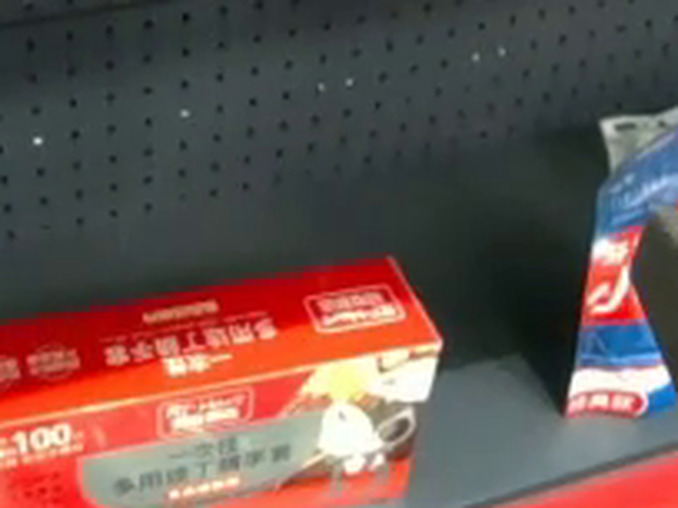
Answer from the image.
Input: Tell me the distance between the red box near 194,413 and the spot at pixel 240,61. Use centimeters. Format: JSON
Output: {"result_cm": 30.5}
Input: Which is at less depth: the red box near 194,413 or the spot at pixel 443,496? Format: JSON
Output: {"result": "red box near 194,413"}
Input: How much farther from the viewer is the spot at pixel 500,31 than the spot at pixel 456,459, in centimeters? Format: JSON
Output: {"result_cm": 17.3}
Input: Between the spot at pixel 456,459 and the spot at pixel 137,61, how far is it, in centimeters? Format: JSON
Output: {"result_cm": 31.7}
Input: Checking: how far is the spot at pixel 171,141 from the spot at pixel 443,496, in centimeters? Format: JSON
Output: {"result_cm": 30.5}
